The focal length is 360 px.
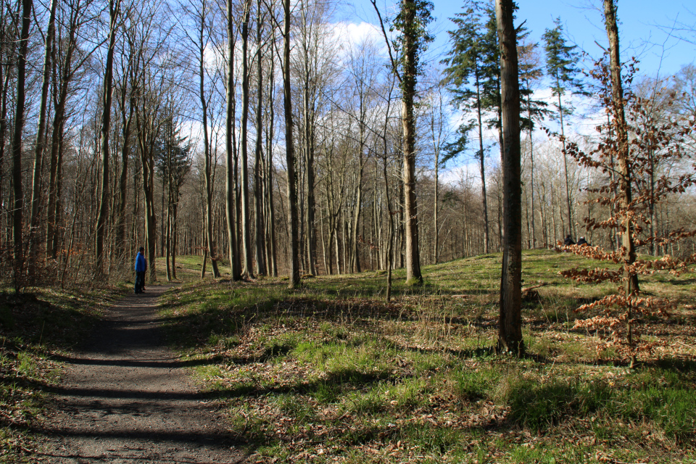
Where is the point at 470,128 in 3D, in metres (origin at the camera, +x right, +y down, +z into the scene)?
(9.20, -7.78, 27.17)

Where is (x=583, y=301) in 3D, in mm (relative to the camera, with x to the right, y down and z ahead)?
(5766, 1697, 8844)

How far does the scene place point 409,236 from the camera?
12383 mm

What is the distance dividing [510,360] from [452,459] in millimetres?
2316

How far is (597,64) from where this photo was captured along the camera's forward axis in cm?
541

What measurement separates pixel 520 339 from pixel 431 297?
4.36m

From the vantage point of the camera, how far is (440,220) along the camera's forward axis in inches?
1788

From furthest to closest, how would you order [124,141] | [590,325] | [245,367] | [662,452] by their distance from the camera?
[124,141] > [245,367] > [590,325] > [662,452]

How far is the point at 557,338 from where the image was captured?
6395 mm

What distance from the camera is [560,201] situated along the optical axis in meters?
41.4

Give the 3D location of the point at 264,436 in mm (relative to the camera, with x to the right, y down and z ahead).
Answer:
(-937, 2304, 4074)

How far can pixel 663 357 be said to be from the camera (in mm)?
5293

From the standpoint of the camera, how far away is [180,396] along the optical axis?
4.99m

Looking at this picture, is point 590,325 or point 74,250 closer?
point 590,325

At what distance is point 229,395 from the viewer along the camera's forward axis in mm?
5035

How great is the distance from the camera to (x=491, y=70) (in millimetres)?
24922

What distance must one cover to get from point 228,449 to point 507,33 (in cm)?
670

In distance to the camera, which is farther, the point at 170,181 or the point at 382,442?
the point at 170,181

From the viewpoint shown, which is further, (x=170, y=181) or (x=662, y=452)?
(x=170, y=181)

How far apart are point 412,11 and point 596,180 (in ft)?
114

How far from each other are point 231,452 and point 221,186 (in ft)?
160

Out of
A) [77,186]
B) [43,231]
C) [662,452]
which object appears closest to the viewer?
[662,452]

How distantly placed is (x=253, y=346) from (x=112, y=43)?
18.4m
